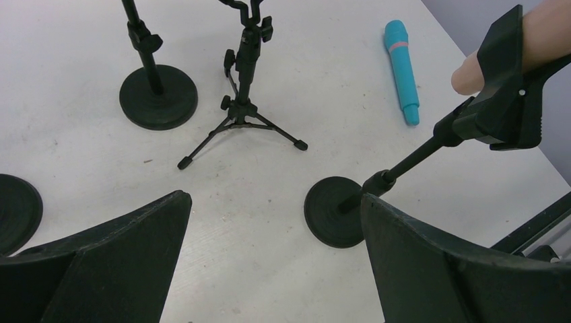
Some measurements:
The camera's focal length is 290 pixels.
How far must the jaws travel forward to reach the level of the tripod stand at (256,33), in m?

0.211 metres

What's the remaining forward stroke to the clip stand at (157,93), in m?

0.277 metres

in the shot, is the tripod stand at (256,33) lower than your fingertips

no

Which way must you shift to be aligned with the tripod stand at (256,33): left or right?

left

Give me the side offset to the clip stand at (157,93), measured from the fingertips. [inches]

7.4 inches to the left

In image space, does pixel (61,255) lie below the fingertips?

yes

